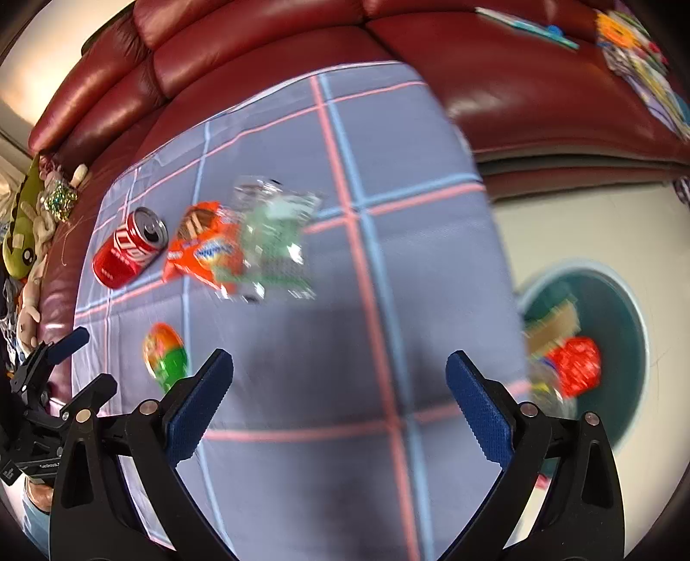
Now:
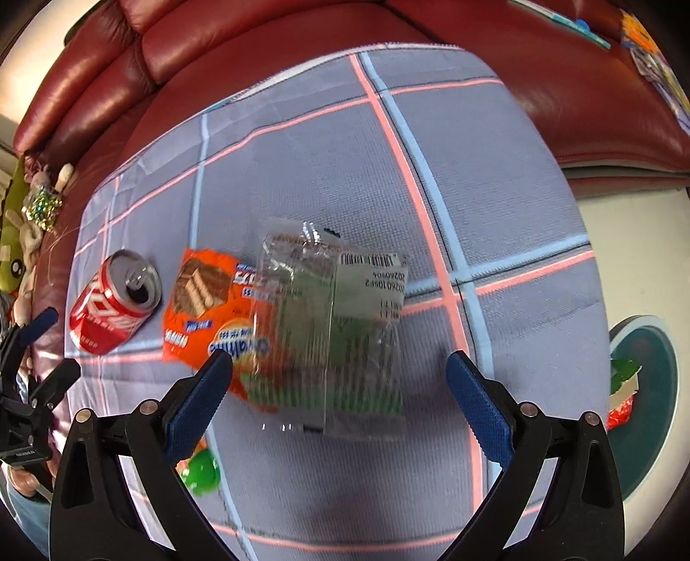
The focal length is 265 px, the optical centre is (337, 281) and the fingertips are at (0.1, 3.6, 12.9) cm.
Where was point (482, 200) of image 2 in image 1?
[385, 159]
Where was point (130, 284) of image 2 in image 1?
[147, 229]
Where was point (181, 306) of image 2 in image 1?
[182, 236]
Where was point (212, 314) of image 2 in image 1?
[201, 236]
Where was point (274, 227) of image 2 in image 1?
[242, 180]
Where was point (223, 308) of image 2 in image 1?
[208, 231]
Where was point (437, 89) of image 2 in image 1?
[368, 94]
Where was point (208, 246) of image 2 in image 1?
[203, 201]
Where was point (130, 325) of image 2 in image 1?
[143, 258]
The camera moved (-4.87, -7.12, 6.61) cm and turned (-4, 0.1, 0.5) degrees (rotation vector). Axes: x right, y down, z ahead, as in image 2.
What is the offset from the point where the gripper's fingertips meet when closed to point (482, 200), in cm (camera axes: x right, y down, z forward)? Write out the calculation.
Same point in image 1: (385, 159)
Lens distortion: too large to triangulate
Depth ~ 13.5 cm
Right of the camera ~ 8.6 cm
Down from the camera ~ -4.8 cm
From the fingertips = (right, down, depth) - fingertips = (8.6, -4.8, 13.5) - (0.1, 3.6, 12.9) = (8.5, -8.4, 0.6) cm
Between the fingers? no
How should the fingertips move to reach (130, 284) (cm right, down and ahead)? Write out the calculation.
Same point in image 1: (147, 229)
Lens distortion: too large to triangulate
Depth ~ 15.1 cm
Right of the camera ~ -15.1 cm
Down from the camera ~ 0.2 cm
From the fingertips = (right, down, depth) - fingertips = (-15.1, 0.2, 15.1) - (0.1, 3.6, 12.9) = (-15.2, -3.4, 2.2) cm
Between the fingers? no
